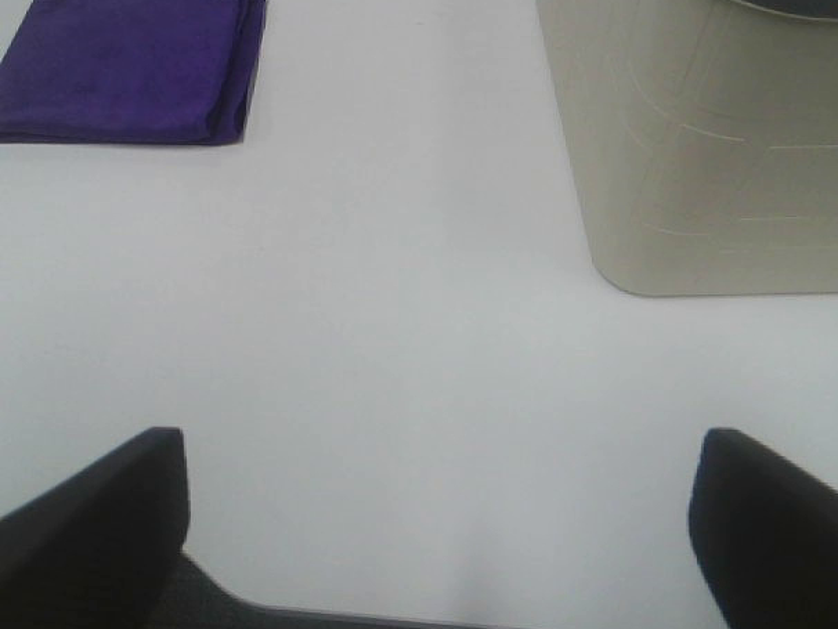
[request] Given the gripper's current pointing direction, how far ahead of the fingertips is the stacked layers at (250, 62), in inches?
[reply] Looking down the gripper's axis, the fingertips are behind the stacked layers at (250, 62) by 16.6 in.
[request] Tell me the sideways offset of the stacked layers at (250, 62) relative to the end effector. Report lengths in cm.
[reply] To be in line with the stacked layers at (250, 62), the fingertips should slide 12.7 cm left.
